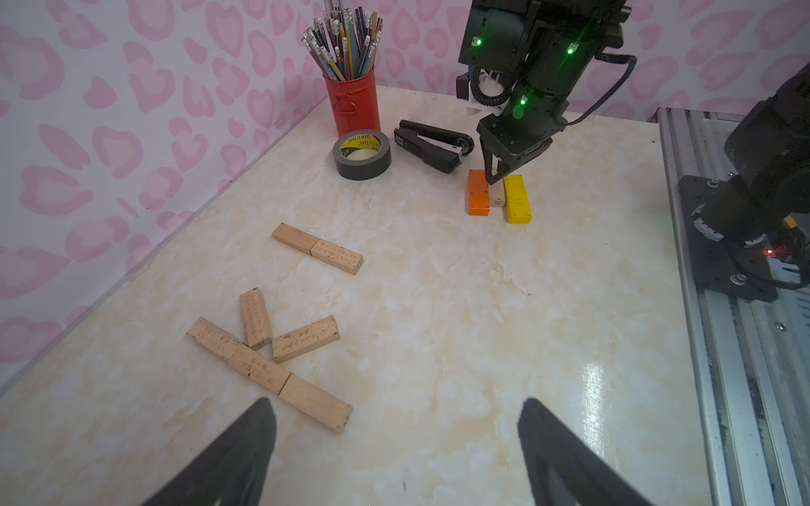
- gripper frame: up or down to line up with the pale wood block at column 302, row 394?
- Down
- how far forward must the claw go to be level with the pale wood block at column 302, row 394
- 139 mm
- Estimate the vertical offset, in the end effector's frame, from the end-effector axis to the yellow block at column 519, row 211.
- Down 50 mm
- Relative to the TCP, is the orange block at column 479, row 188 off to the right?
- Yes
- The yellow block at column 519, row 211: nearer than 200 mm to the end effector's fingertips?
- No
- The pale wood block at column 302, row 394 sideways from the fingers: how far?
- Left 98 mm
